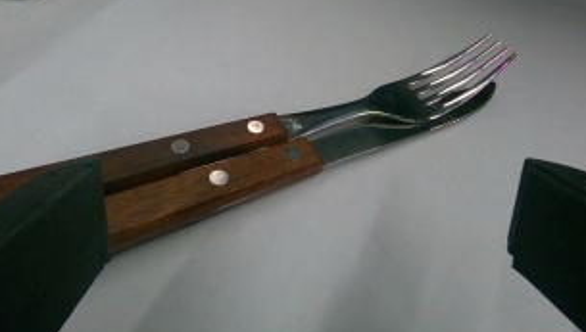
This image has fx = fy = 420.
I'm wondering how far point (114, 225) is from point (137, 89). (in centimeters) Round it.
7 cm
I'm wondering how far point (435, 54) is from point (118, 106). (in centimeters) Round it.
15 cm
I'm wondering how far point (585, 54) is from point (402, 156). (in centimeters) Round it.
14 cm
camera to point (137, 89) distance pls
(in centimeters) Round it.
16 cm
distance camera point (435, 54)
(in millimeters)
206 mm
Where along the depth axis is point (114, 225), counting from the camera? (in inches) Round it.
4 in
